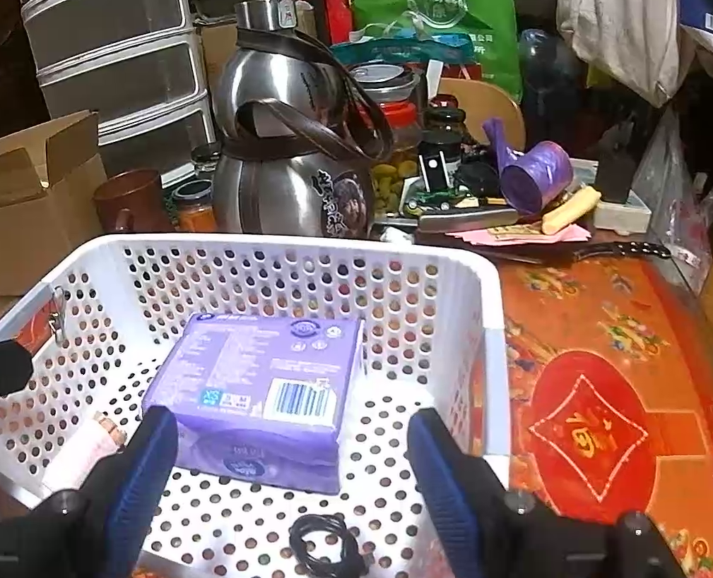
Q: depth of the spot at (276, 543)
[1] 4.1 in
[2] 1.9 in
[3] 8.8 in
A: 3
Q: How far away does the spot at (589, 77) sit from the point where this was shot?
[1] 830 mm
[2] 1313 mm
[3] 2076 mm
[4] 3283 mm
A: 1
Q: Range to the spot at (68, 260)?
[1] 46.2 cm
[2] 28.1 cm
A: 2
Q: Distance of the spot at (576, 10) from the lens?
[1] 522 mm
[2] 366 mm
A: 1
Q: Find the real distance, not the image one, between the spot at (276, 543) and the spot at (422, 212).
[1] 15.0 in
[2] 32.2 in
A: 1
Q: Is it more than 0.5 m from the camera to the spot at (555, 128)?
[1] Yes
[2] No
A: 1
